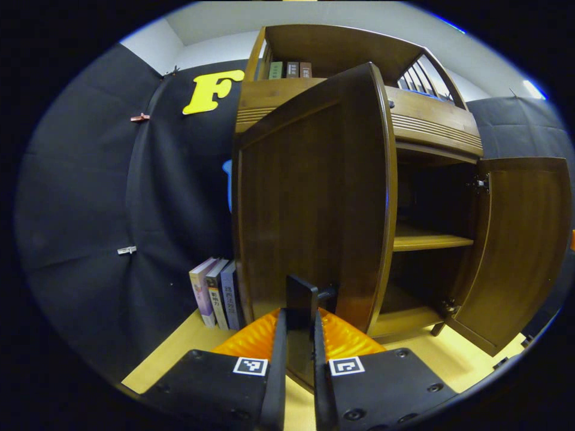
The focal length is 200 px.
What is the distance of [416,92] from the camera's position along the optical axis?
0.299 m

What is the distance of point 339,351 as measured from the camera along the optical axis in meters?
0.066

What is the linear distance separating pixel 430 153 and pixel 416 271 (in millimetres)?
534

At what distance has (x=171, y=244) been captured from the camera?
793 millimetres

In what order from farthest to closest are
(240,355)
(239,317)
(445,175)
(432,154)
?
(239,317) → (445,175) → (432,154) → (240,355)

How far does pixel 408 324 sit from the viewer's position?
1.229 ft

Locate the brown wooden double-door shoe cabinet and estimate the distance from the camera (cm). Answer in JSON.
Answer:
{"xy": [435, 129], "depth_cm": 27.4}

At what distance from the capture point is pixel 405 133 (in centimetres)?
28.6

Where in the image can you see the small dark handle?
(327,294)

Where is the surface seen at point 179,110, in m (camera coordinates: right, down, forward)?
(-0.542, -0.593, 0.706)

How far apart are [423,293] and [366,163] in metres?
0.688

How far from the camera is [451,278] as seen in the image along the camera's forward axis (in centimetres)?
36.4

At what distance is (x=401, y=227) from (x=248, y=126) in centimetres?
53.2

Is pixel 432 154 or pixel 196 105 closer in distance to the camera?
pixel 432 154

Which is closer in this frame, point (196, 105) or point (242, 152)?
point (242, 152)

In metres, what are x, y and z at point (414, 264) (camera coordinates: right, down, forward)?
(0.500, 0.221, 0.612)

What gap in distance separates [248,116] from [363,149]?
287 mm

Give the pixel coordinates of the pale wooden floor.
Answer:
[173,353]

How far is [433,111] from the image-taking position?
26.9cm

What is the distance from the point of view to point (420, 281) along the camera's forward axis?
0.545 m
